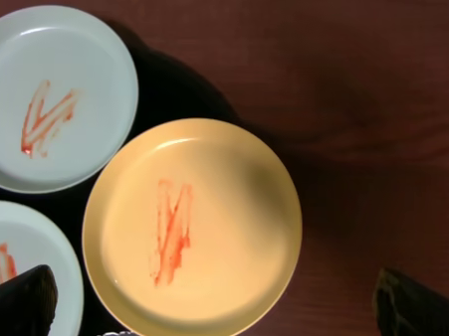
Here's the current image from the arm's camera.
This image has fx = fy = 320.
Query: Quick one: fingertip distance to the yellow plate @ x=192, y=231? [mm] Number only.
Result: 181
